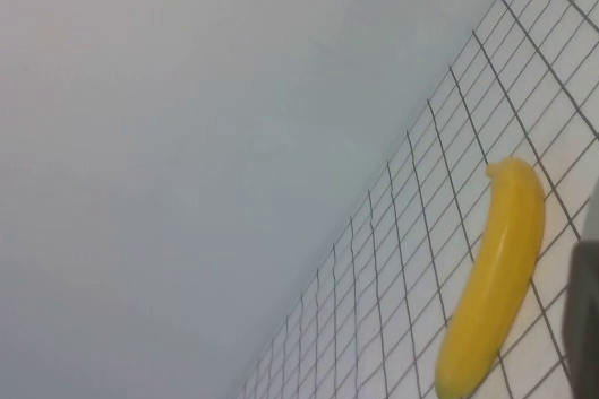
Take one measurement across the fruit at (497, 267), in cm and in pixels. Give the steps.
Actual size ≈ 16.7 cm
Opposite edges: (464, 397), (525, 163)
Size in the image = √((525 − 464)² + (397 − 163)²) = 242 px
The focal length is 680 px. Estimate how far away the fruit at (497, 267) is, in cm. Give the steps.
Depth = focal length × actual size / size in the image = 680 × 16.7 / 242 = 46.9 cm
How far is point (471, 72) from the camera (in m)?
0.701
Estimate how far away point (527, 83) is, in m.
0.582
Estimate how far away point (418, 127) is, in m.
0.776
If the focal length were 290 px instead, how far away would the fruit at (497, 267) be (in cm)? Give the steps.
Depth = focal length × actual size / size in the image = 290 × 16.7 / 242 = 20.0 cm
